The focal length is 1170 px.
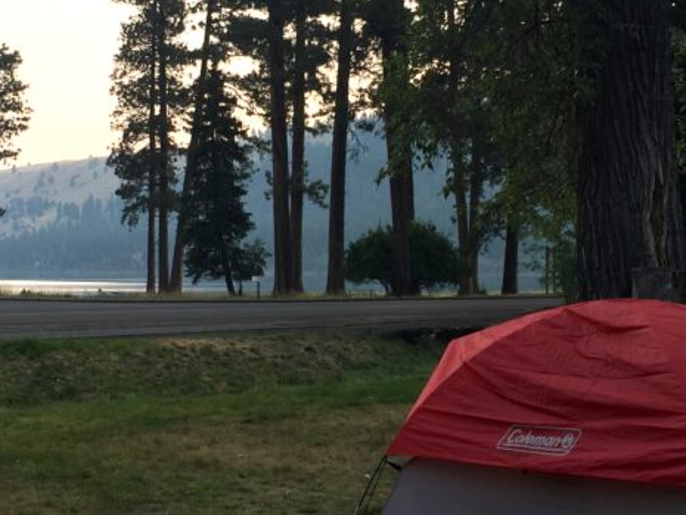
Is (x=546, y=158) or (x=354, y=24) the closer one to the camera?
(x=546, y=158)

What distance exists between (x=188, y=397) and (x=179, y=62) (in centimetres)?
3537

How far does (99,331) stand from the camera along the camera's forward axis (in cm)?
1959

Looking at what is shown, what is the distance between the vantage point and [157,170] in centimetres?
5032

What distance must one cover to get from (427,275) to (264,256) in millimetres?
9992

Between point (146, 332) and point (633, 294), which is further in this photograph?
point (146, 332)

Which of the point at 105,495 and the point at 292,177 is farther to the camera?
the point at 292,177

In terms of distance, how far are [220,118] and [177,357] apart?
33.3 metres

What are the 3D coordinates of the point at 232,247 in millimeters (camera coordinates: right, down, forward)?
(-4960, -473, 52277)

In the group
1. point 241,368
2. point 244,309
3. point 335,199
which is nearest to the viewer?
point 241,368

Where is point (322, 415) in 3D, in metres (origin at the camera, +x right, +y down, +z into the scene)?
(-0.27, 1.98, 14.82)

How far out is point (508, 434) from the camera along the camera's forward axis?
6605mm

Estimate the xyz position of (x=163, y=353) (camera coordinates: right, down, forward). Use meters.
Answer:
(-2.76, 1.46, 17.95)

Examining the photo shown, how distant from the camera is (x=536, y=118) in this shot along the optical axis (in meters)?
11.7

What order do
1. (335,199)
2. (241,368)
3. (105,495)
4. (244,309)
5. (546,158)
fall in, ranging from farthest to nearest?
1. (335,199)
2. (244,309)
3. (241,368)
4. (546,158)
5. (105,495)

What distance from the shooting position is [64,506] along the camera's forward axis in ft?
32.1

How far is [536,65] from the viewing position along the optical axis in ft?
36.0

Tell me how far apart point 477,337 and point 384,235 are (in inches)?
1501

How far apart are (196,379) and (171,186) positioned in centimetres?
3529

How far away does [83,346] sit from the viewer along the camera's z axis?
1752 cm

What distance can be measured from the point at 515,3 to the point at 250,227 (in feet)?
140

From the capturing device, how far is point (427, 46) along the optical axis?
11659 millimetres

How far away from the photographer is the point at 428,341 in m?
22.2
